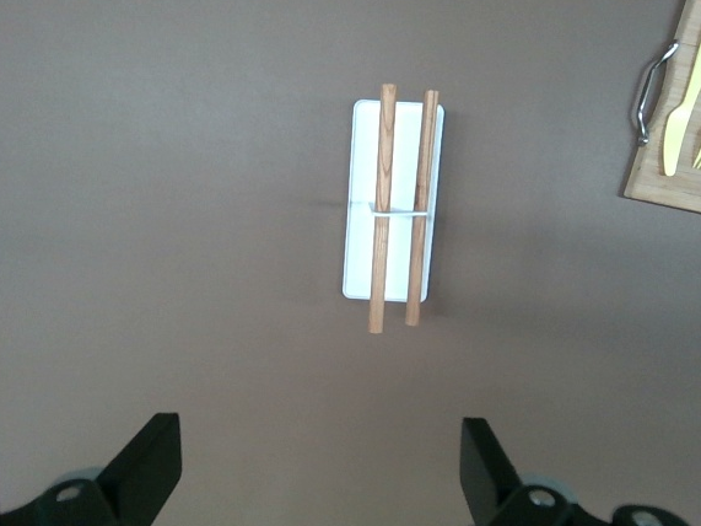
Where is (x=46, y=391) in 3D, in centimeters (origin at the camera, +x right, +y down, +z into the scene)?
(-41.9, 17.6, 64.9)

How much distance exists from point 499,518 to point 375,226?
377 millimetres

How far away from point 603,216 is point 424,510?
464mm

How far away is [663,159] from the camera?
0.551 metres

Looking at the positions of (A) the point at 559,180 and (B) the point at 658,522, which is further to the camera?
(A) the point at 559,180

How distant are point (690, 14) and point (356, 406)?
608mm

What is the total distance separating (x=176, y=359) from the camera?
24.97 inches

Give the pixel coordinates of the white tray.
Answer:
[393,199]

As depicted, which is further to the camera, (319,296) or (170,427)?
(319,296)

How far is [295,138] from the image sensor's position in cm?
57.5

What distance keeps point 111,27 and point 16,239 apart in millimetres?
292

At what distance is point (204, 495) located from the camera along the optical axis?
673mm

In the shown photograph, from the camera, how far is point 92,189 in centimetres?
59.4

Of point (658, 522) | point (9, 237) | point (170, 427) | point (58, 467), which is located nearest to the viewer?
point (658, 522)

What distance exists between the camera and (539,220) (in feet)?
1.920

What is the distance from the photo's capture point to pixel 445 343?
0.619 m

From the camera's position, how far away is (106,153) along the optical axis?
23.02 inches

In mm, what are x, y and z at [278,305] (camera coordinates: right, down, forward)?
(-94, 55, 616)
